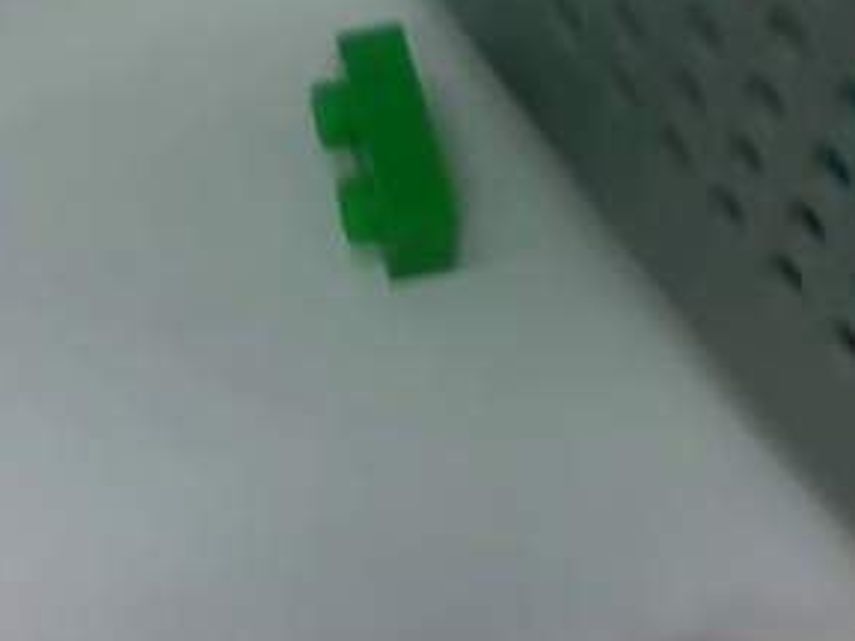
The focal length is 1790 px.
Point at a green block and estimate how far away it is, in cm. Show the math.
Position in the image: (369, 114)
Edges: (350, 33), (416, 274)
Size in the image = √((416 − 350)² + (274 − 33)²) = 250 px
Physical size ≈ 3.4 cm
Depth = focal length × physical size ÷ size in the image = 1790 × 3.4 ÷ 250 = 24.3 cm
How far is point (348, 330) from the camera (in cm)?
23.5
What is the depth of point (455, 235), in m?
0.231
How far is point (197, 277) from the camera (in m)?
0.239
